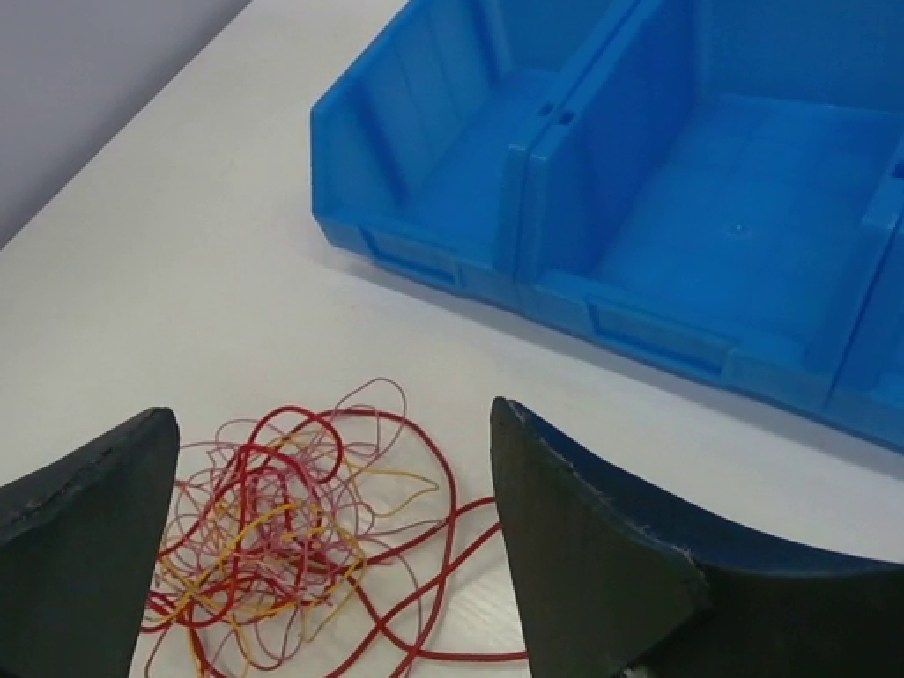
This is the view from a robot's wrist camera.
> L/R offset to the blue plastic bin at (718, 184) from the tips?
Options: left 0.230 metres | right 0.230 metres
right 0.230 metres
> What is the depth gap between the gripper fingertips and the blue plastic bin at (718, 184), along the approach direction only?
Options: 0.261 metres | 0.515 metres
0.261 metres
